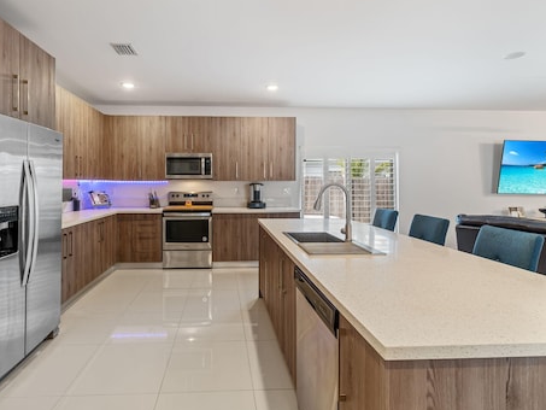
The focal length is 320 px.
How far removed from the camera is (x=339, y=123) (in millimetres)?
5752

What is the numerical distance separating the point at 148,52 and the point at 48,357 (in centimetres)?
283

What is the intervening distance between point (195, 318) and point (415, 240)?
6.61 feet

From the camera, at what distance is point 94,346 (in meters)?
2.47

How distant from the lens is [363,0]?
7.74ft

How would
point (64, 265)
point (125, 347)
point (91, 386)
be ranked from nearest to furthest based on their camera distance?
point (91, 386) → point (125, 347) → point (64, 265)

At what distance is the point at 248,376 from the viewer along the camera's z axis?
2.19m

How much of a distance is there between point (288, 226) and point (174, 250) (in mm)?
2403

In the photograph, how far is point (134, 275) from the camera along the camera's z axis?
14.4 ft

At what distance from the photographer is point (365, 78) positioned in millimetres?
4150

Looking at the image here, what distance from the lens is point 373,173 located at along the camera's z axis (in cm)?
591

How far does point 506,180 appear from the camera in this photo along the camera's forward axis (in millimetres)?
6132

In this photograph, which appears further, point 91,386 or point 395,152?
point 395,152

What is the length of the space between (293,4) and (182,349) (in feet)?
8.99

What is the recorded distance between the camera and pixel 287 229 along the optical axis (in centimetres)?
276

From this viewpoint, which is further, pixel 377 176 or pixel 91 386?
pixel 377 176

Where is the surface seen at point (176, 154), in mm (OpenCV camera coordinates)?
(-1521, -786, 4895)

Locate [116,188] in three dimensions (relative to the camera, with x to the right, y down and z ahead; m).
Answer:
(-2.60, -0.27, 5.09)

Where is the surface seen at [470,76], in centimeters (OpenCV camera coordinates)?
(240, -159, 419)

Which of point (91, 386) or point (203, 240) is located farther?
point (203, 240)

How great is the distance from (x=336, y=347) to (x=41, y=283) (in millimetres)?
2234

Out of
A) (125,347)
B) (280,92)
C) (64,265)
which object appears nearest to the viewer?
(125,347)

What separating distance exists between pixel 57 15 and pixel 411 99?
4812mm
